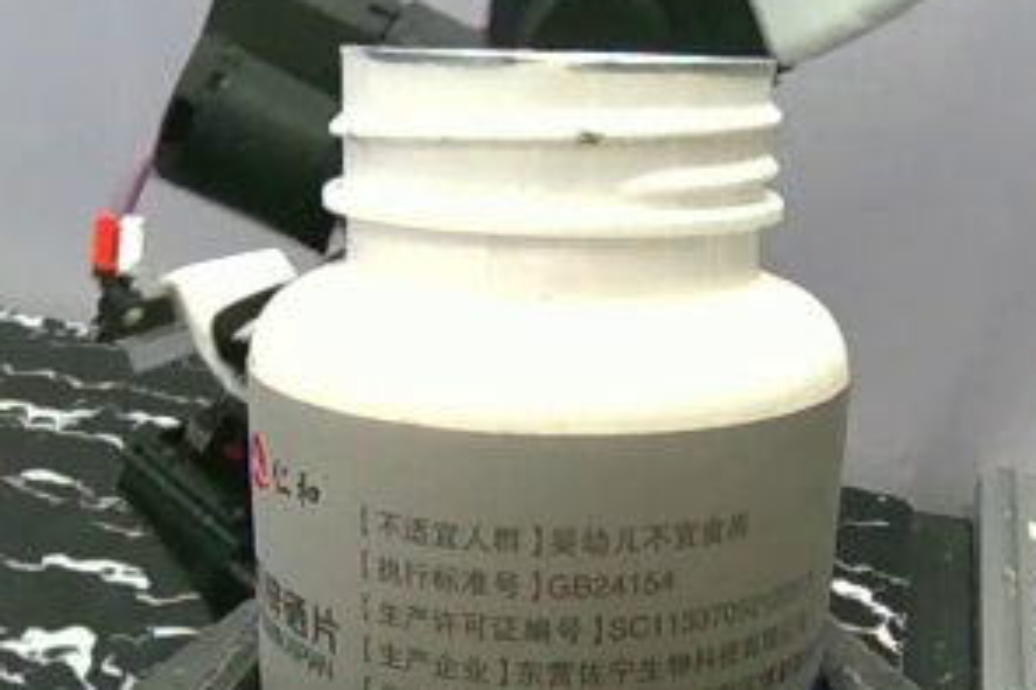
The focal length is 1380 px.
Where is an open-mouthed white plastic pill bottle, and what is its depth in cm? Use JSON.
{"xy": [540, 635], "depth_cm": 9.8}
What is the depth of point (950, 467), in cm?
75.9
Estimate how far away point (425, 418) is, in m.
0.10
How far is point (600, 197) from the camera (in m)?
0.10
